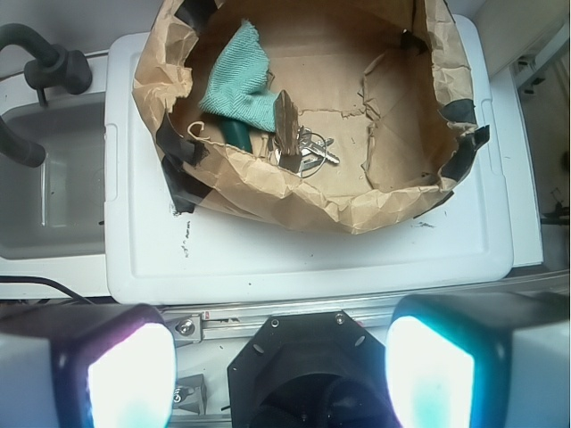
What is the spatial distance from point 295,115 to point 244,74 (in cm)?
6.3

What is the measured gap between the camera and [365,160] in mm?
299

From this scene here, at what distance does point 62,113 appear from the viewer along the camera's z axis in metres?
0.343

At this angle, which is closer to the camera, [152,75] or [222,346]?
[152,75]

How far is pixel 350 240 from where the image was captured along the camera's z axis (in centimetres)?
28.9

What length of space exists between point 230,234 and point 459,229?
23.1 cm

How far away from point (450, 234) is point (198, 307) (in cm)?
26.2

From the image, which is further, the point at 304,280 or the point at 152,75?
the point at 304,280

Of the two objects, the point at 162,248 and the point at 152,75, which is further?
the point at 162,248

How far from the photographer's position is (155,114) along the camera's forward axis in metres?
0.191

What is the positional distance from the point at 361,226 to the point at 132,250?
229 mm

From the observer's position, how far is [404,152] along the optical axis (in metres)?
0.295

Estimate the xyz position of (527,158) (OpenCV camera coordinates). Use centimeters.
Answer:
(28.0, -6.5, 29.7)

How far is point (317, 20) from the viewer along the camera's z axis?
300 millimetres

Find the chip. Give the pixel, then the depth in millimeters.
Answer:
[285, 125], 276 millimeters

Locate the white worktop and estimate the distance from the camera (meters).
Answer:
(294, 259), 0.290 meters

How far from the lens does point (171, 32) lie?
210 millimetres

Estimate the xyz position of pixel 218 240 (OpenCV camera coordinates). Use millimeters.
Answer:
(-53, 22, 294)

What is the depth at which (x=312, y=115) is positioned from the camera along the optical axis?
0.307 metres
